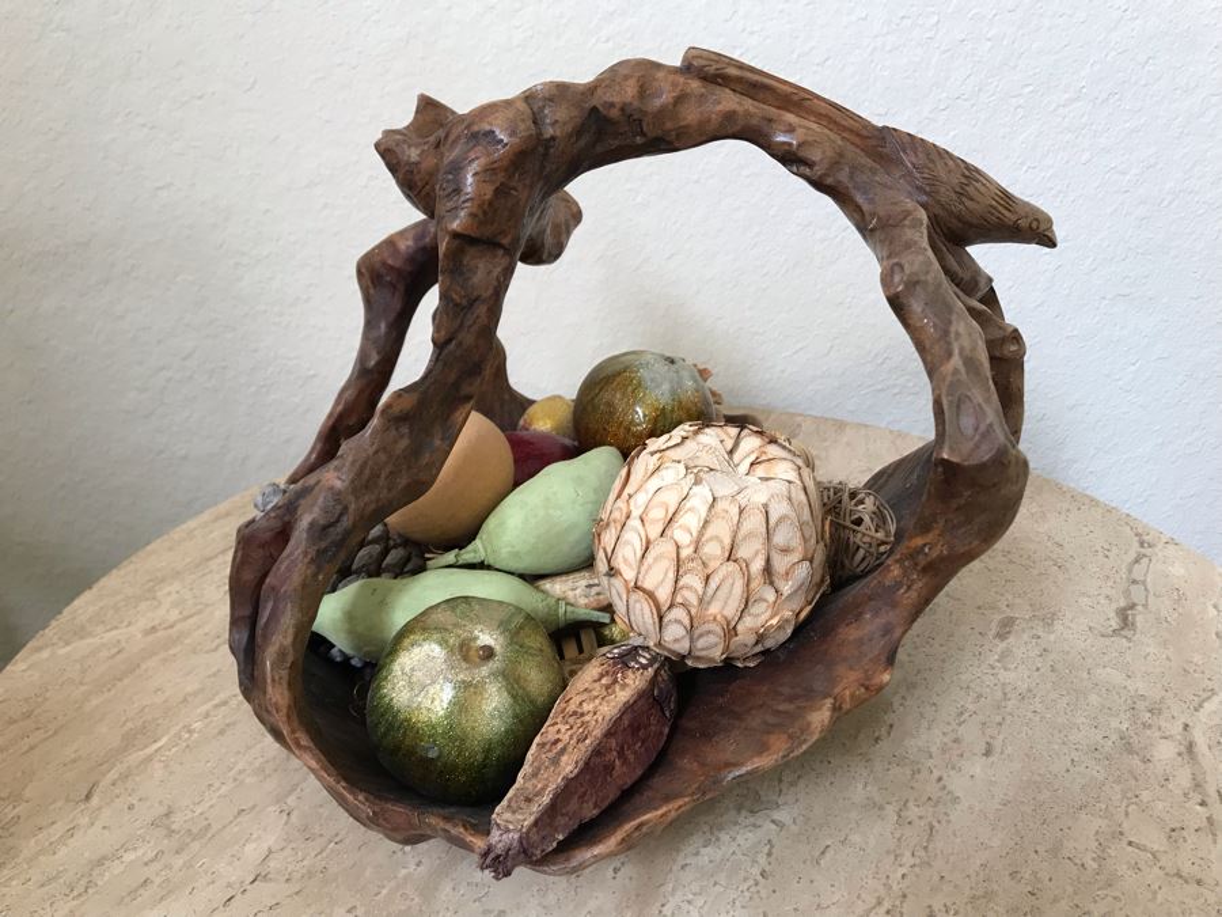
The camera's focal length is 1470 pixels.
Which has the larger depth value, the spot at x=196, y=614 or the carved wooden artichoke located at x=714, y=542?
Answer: spot at x=196, y=614
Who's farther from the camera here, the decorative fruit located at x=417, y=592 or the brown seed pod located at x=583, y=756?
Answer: decorative fruit
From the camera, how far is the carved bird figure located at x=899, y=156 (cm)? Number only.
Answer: 65.9
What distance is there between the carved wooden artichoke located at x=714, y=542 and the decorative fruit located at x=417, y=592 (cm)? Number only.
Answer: 14.9
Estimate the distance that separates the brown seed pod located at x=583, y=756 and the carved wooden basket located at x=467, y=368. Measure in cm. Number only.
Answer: 17.1
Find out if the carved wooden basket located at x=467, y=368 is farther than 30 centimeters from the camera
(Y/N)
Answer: Y
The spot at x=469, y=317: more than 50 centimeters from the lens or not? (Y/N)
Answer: Y
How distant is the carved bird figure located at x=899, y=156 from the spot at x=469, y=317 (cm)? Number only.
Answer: 20.8
